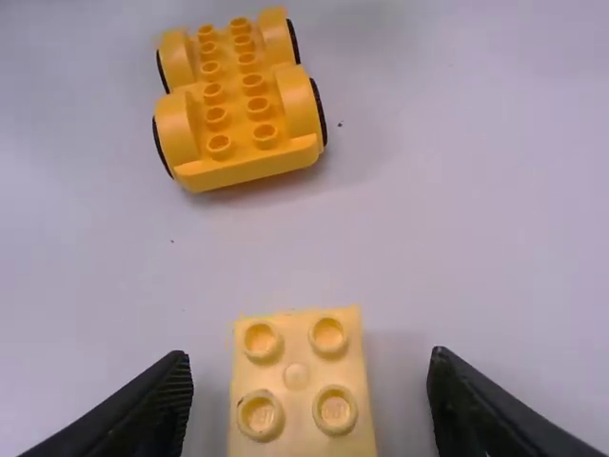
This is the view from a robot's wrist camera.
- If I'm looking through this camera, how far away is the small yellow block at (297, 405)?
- approx. 3.2 in
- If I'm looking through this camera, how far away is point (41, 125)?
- approx. 7.4 in
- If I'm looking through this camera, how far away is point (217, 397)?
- approx. 4.2 in
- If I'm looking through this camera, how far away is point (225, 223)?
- approx. 5.5 in
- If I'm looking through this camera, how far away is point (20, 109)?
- approx. 7.8 in
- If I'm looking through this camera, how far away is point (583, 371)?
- approx. 3.9 in
